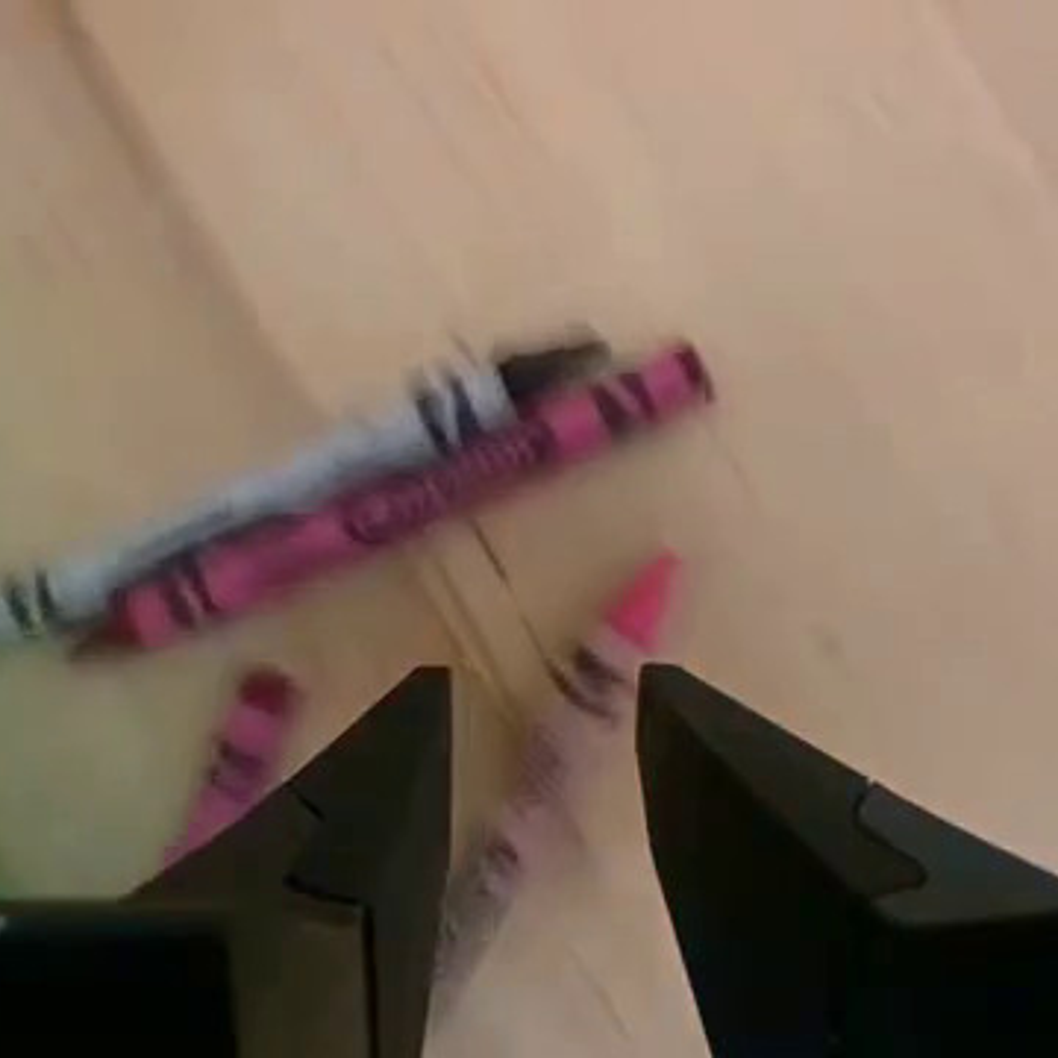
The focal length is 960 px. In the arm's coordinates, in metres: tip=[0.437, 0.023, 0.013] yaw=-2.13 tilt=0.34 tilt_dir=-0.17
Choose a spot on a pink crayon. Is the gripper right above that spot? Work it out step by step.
Pink crayon: pixel (251, 739)
Going straight down, the gripper lands at: (558, 671)
Gap right in the image: about -0.039 m
Gap up in the image: about -0.009 m
Image right, in the arm's axes = (cos(yaw), sin(yaw)) = (cos(-2.13), sin(-2.13)) = (-0.531, -0.848)
Image up, in the arm's axes = (-sin(yaw), cos(yaw)) = (0.848, -0.531)
Move = gap right * image right + gap up * image up = -0.039 * (-0.531, -0.848) + (-0.009) * (0.848, -0.531) = (0.013, 0.038) m
New position = tip + move = (0.437, 0.023) + (0.013, 0.038) = (0.450, 0.061) m
Length of the move = sqrt(0.013^2 + 0.038^2) = 0.040 m
Lined up (within 0.02 m)? 0.040 >= 0.02, so no
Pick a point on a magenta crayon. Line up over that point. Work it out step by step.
Magenta crayon: pixel (245, 571)
Going straight down, the gripper lands at: (558, 671)
Gap right in the image: about -0.039 m
Gap up in the image: about 0.013 m
Image right, in the arm's axes = (cos(yaw), sin(yaw)) = (cos(-2.13), sin(-2.13)) = (-0.531, -0.848)
Image up, in the arm's axes = (-sin(yaw), cos(yaw)) = (0.848, -0.531)
Move = gap right * image right + gap up * image up = -0.039 * (-0.531, -0.848) + 0.013 * (0.848, -0.531) = (0.032, 0.026) m
New position = tip + move = (0.437, 0.023) + (0.032, 0.026) = (0.469, 0.049) m
Length of the move = sqrt(0.032^2 + 0.026^2) = 0.041 m
Lined up to begin with (within 0.02 m)? 0.041 >= 0.02, so no
